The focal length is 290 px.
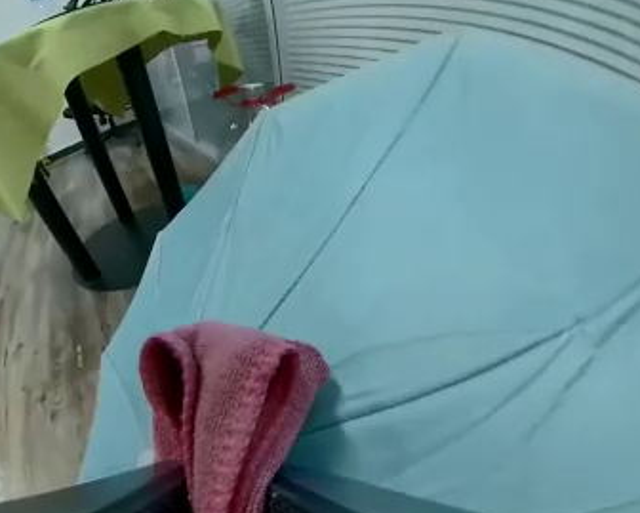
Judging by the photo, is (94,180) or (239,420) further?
(94,180)

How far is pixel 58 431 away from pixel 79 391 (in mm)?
134

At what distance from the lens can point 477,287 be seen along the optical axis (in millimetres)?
129

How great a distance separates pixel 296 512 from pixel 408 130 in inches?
8.77

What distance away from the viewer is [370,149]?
21.4 cm

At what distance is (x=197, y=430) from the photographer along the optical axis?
0.238 feet

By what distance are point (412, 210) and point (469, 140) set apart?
61mm

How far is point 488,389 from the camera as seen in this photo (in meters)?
0.101

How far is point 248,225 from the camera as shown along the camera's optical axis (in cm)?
24.1

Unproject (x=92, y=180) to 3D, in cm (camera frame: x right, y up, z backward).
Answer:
(-161.0, 64.6, -169.0)

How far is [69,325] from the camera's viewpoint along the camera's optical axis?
2.406 feet

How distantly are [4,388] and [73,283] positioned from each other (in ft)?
1.663

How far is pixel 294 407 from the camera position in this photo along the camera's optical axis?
85 millimetres

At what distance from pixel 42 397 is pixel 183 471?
37.28 inches

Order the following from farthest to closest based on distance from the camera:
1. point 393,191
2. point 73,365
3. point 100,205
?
point 100,205 > point 73,365 > point 393,191

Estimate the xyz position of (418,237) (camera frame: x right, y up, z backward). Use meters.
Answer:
(0.051, 0.010, -0.158)

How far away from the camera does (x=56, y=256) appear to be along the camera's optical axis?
100.7 cm

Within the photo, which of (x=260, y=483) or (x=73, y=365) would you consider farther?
(x=73, y=365)

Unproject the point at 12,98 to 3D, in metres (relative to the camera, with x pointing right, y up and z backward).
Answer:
(-0.494, 0.318, -0.298)

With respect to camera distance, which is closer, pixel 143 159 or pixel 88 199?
pixel 88 199

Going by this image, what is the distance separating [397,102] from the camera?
0.758ft

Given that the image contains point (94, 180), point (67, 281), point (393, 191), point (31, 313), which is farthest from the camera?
point (94, 180)

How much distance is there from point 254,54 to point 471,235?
1118mm
